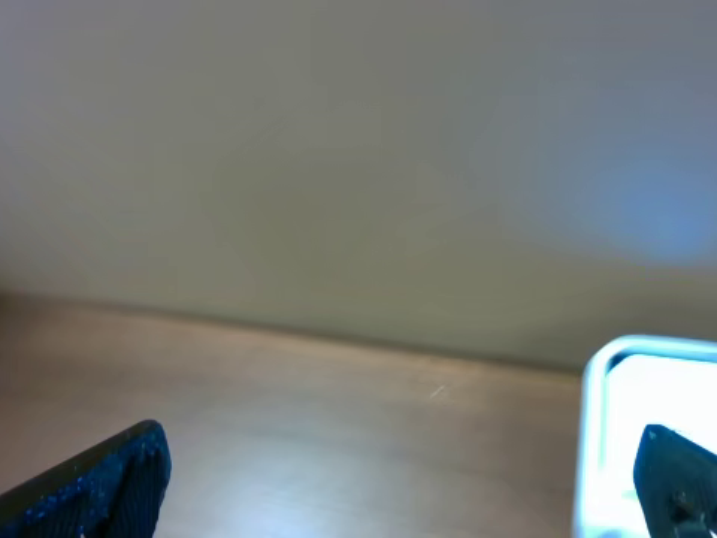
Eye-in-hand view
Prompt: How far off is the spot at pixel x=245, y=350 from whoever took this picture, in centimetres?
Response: 51.1

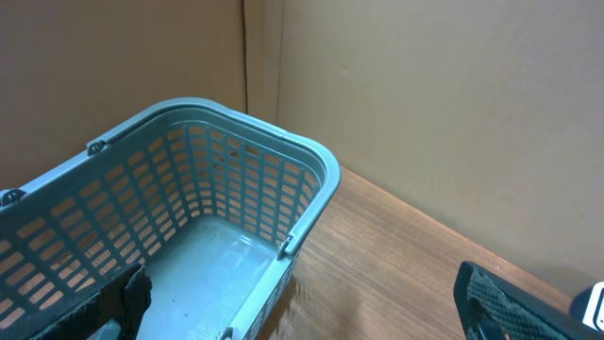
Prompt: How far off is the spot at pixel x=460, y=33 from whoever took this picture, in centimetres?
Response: 51.2

